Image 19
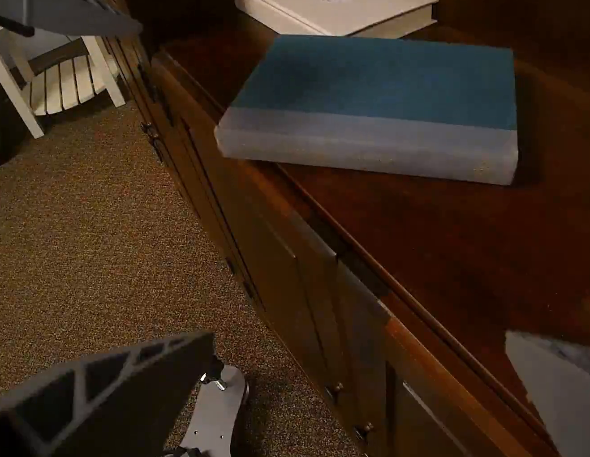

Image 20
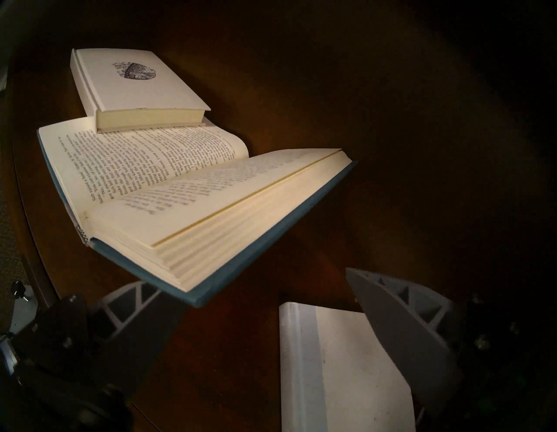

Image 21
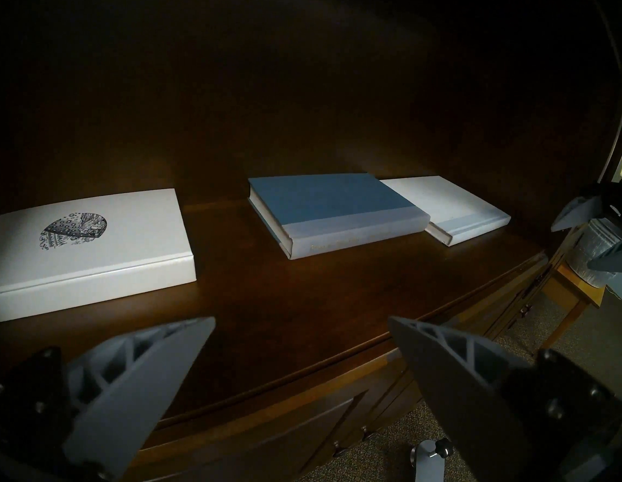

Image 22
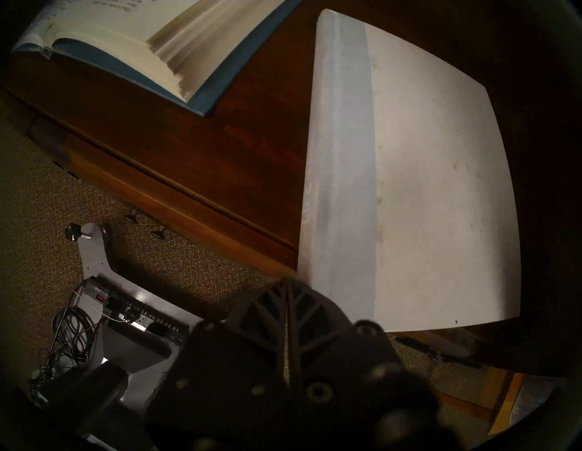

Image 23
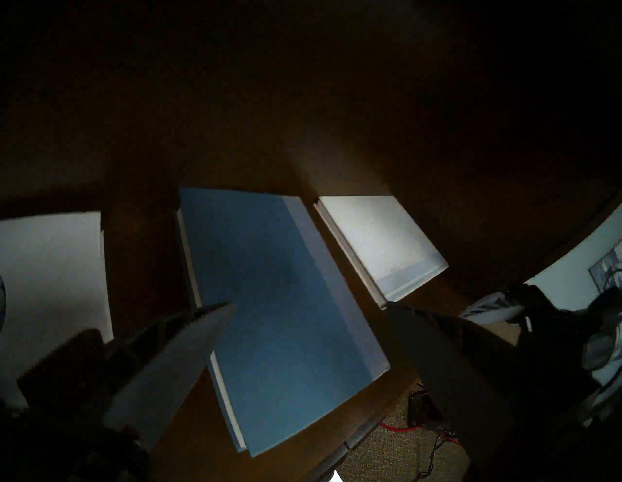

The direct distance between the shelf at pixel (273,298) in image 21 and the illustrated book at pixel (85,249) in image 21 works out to 19.0cm.
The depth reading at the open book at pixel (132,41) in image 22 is 9.0cm.
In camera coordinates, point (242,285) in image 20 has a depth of 22.7cm.
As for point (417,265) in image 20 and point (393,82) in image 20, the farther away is point (417,265) in image 20.
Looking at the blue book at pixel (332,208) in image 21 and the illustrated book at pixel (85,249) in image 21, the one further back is the blue book.
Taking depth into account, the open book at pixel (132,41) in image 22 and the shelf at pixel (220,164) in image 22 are 8.2cm apart.
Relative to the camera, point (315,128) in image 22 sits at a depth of 13.9cm.
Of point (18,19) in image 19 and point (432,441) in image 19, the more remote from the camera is point (432,441) in image 19.
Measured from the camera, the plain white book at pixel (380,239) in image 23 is 36.9cm away.
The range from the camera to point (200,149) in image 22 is 13.1cm.
